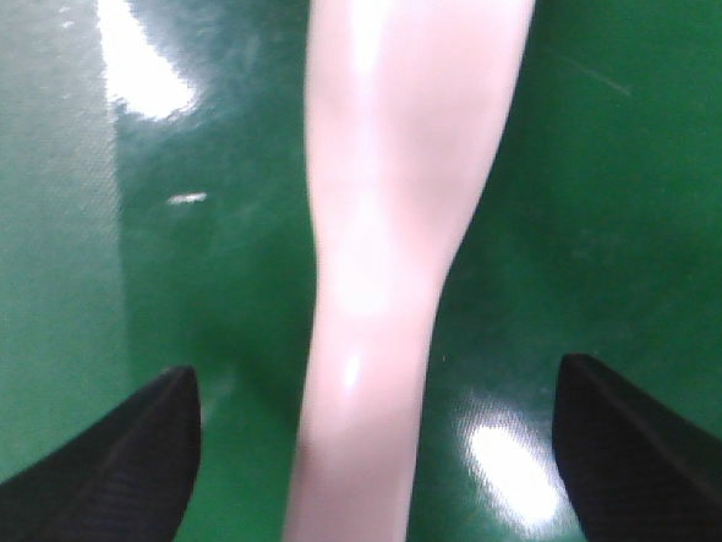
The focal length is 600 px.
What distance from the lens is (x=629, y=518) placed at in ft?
0.29

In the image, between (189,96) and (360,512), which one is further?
(189,96)

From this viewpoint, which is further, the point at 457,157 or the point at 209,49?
the point at 209,49

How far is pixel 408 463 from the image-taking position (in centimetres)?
12.7

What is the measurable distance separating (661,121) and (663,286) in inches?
2.03

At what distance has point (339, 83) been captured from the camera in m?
0.12

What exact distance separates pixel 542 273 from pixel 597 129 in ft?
0.15

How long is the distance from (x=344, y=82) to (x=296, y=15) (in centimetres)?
5.7

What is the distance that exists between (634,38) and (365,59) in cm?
9.6

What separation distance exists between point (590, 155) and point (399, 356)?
9.6 centimetres

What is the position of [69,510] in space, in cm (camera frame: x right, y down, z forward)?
(-3.4, 2.8, 7.3)

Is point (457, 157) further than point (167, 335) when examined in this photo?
No

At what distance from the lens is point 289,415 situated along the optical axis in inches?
7.75

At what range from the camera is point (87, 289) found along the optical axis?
18.0cm

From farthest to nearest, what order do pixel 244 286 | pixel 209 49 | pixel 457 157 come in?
pixel 244 286 → pixel 209 49 → pixel 457 157

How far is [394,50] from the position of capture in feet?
0.36

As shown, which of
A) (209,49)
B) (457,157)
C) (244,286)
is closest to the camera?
(457,157)

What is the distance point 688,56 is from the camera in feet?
0.55

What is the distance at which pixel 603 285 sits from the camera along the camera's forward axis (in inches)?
7.43

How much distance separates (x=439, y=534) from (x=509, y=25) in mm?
172

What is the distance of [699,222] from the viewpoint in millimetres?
184

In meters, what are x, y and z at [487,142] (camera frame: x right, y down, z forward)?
(0.025, -0.026, 0.119)

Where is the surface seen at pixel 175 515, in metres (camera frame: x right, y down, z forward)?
(-0.033, 0.043, 0.109)
